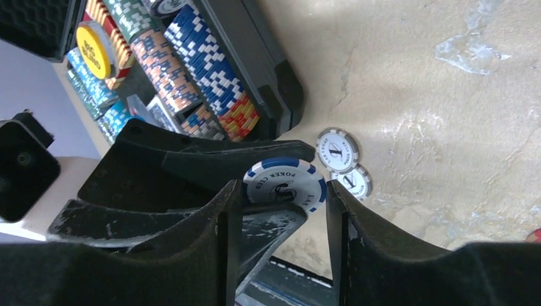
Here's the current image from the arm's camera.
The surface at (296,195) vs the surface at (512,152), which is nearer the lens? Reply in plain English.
Comparing how far the surface at (296,195) and the surface at (512,152) are from the camera, the nearer is the surface at (296,195).
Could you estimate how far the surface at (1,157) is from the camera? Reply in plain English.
The surface at (1,157) is at a depth of 17.0 centimetres.
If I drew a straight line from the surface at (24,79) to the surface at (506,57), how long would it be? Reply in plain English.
The distance from the surface at (24,79) to the surface at (506,57) is 81.0 centimetres.
